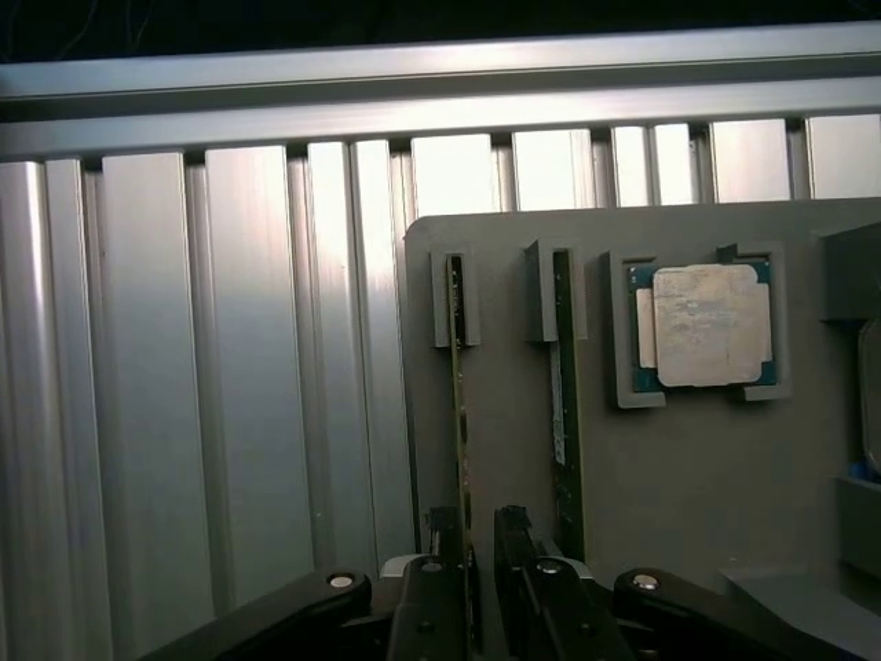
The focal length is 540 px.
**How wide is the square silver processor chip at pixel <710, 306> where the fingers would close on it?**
Somewhere near 4.2 cm.

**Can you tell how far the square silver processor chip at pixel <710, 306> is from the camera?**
19.3 cm, roughly.

